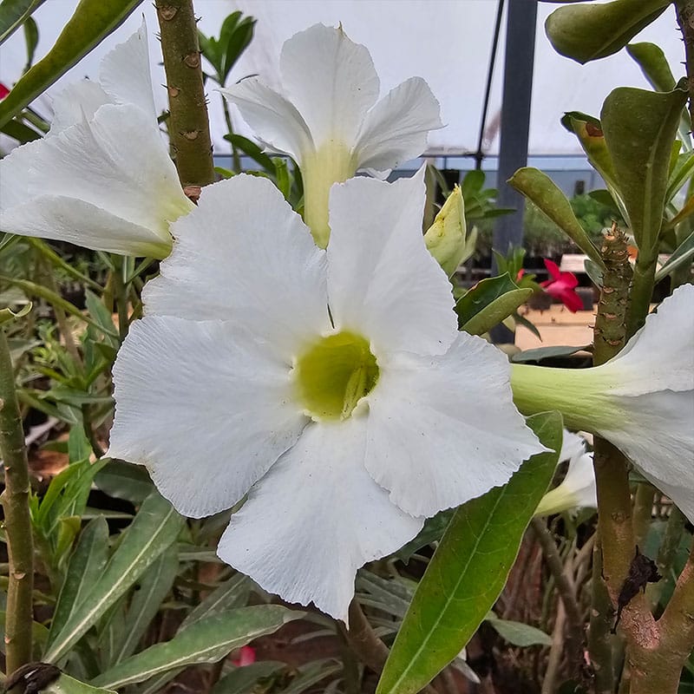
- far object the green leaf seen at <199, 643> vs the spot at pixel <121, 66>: the green leaf seen at <199, 643>
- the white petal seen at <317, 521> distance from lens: 6.7 inches
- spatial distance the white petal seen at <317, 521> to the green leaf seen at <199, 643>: 3.4 inches
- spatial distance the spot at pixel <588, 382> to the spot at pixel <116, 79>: 4.3 inches
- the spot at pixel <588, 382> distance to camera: 7.1 inches
